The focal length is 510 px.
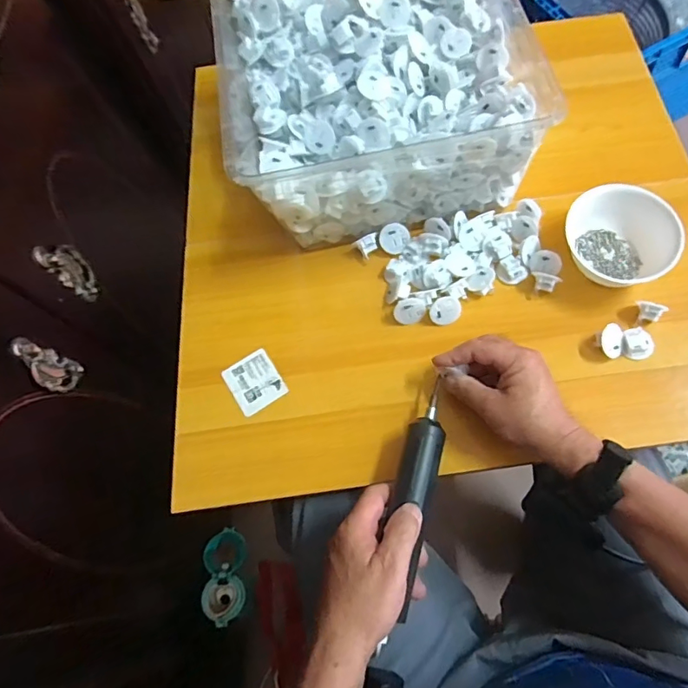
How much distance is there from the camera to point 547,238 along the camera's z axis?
1.674 ft

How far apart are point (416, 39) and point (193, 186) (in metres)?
0.310

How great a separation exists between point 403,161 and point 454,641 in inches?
19.13

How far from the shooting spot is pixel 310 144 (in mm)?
549

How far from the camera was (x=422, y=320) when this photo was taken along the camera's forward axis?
0.523m

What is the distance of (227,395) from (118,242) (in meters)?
0.268

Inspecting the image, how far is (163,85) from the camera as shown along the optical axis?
0.745 m

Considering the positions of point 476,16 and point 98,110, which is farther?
point 98,110

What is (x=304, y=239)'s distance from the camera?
569 mm

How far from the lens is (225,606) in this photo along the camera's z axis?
749 mm

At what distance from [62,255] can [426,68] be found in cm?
42.7

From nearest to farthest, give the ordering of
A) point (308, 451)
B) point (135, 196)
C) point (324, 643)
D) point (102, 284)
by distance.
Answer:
point (324, 643) < point (308, 451) < point (102, 284) < point (135, 196)

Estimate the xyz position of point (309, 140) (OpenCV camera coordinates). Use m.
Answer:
(-0.032, -0.214, 0.547)

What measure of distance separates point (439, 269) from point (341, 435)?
0.199m

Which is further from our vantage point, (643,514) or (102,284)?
(102,284)

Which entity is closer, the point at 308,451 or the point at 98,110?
the point at 308,451

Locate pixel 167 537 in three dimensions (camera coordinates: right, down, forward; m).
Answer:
(-0.254, 0.290, 0.798)

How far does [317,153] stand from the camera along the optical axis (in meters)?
0.552

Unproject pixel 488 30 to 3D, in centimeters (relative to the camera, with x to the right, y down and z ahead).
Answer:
(15.4, -32.9, 52.0)

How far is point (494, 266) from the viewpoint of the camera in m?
0.526

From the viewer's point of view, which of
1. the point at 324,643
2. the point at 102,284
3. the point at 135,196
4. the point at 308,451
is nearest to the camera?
the point at 324,643

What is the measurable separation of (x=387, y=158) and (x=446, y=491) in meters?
0.640

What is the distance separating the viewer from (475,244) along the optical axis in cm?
53.8
